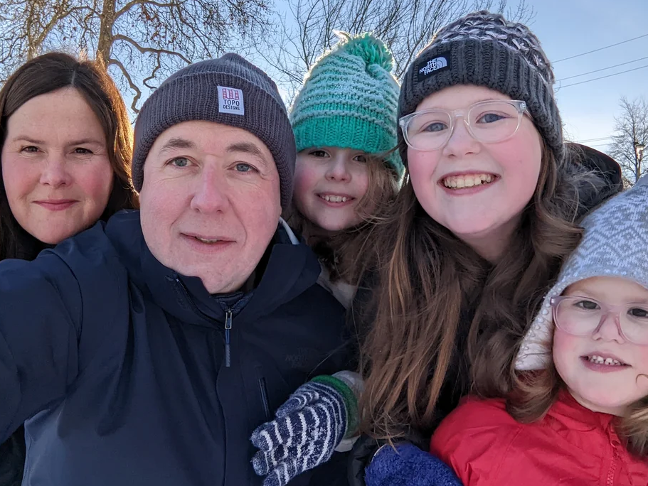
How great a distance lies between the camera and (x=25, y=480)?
4.79 ft

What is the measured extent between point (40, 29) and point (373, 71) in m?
7.09

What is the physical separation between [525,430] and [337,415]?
0.59m

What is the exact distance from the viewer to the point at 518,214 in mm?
1755

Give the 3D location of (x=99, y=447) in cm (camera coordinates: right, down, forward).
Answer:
(-61, 56, 133)

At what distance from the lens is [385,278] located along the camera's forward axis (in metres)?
1.91

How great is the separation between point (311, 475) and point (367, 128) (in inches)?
58.4

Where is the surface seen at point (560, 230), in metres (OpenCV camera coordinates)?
(0.78, -0.04, 1.58)

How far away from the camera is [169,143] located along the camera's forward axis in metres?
1.55

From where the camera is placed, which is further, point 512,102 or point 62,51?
point 62,51

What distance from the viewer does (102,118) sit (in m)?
2.05

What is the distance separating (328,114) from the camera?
2250 mm

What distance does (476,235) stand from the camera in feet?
5.93

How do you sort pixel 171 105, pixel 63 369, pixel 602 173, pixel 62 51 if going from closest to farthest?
pixel 63 369, pixel 171 105, pixel 602 173, pixel 62 51

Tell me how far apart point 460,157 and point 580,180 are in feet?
1.78

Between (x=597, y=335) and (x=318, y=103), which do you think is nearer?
(x=597, y=335)

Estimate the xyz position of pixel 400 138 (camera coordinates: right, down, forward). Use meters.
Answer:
(0.32, -0.44, 1.97)

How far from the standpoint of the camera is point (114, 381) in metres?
1.36

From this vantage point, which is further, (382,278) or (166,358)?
(382,278)

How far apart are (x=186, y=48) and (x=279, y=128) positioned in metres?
8.57

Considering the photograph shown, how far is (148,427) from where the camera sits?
1363 millimetres

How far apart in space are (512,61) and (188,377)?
1474 mm

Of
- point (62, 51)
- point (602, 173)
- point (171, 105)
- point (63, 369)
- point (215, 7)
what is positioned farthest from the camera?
point (215, 7)
